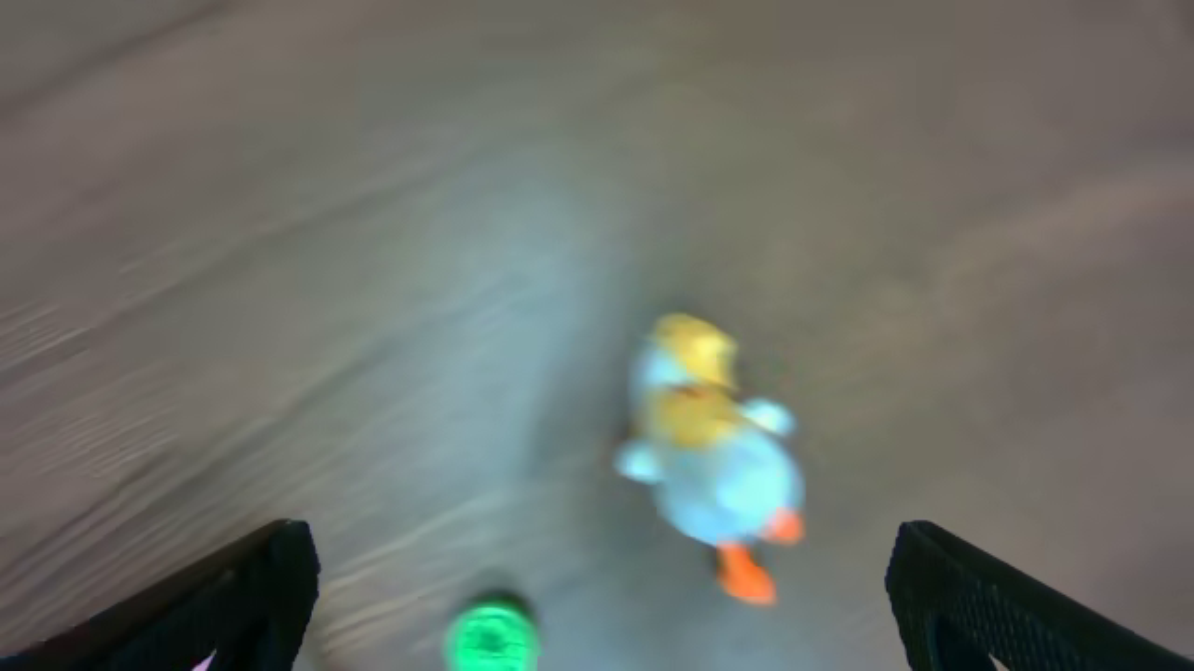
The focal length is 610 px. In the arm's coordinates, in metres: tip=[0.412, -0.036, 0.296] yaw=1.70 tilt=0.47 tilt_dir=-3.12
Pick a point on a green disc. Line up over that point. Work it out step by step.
Green disc: pixel (491, 643)
Spot straight below the gripper: (568, 405)
Gap right in the image: about -0.046 m
Gap up in the image: about -0.143 m
Image right, in the arm's axes = (cos(yaw), sin(yaw)) = (cos(1.70), sin(1.70)) = (-0.129, 0.992)
Image up, in the arm's axes = (-sin(yaw), cos(yaw)) = (-0.992, -0.129)
Move = gap right * image right + gap up * image up = -0.046 * (-0.129, 0.992) + (-0.143) * (-0.992, -0.129) = (0.148, -0.027) m
Target = tip + move = (0.412, -0.036) + (0.148, -0.027) = (0.560, -0.063) m
Distance to move = sqrt(0.148^2 + (-0.027)^2) = 0.150 m
Lined up to begin with (within 0.02 m)? 0.150 >= 0.02, so no
